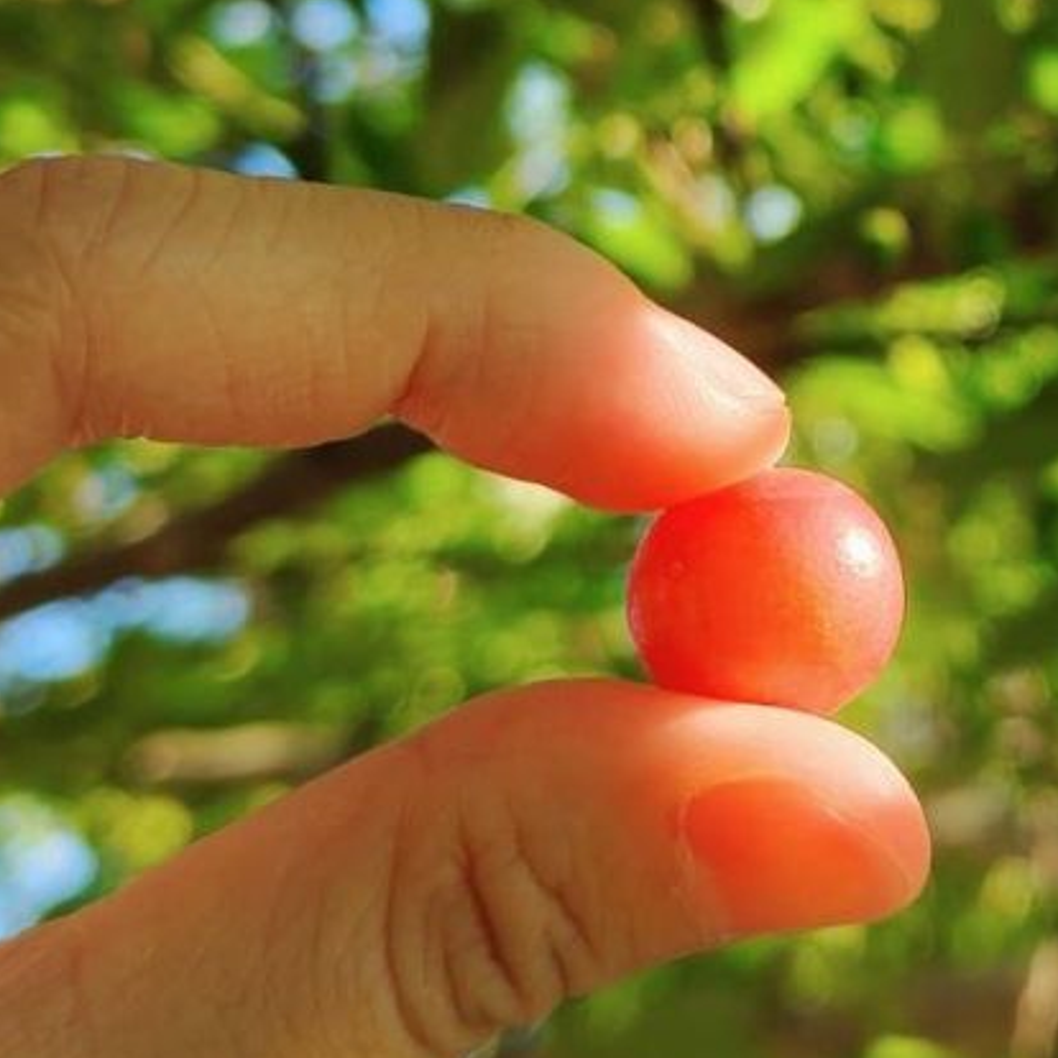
Prompt: 3 centimeters wide hole, the small red fruit @ 767,594 pass or not
A. Yes
B. No
Response: A

